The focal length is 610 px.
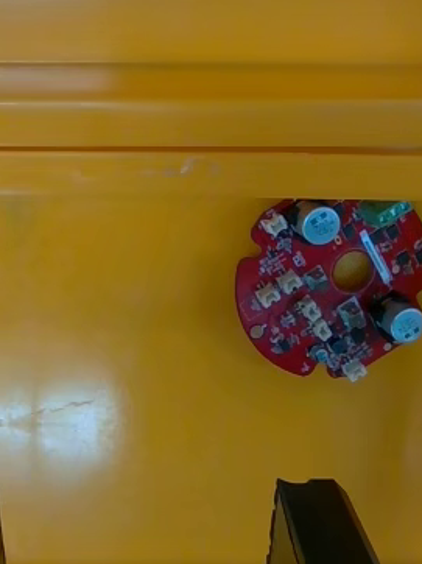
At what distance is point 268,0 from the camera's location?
0.23 m

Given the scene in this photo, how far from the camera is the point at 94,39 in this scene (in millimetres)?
230

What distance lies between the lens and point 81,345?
0.29m

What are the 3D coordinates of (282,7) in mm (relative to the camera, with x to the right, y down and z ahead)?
(28, -108, 234)

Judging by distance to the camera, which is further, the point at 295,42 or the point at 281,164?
the point at 295,42

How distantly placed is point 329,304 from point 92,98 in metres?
0.14

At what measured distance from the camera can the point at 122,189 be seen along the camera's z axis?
0.632 feet

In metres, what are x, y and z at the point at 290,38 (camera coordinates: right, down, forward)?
(0.032, -0.097, 0.239)

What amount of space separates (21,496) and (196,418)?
0.334 ft

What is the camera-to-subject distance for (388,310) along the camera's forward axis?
0.28 metres

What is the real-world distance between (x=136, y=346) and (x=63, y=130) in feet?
0.43

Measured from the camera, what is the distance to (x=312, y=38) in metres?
0.24

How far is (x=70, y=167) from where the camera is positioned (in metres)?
0.19

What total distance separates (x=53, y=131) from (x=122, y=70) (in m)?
0.06

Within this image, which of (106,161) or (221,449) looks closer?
(106,161)

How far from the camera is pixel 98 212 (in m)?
0.26

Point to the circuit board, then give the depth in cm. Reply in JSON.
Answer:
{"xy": [334, 287], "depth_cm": 27.7}

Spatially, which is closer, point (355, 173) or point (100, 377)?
point (355, 173)
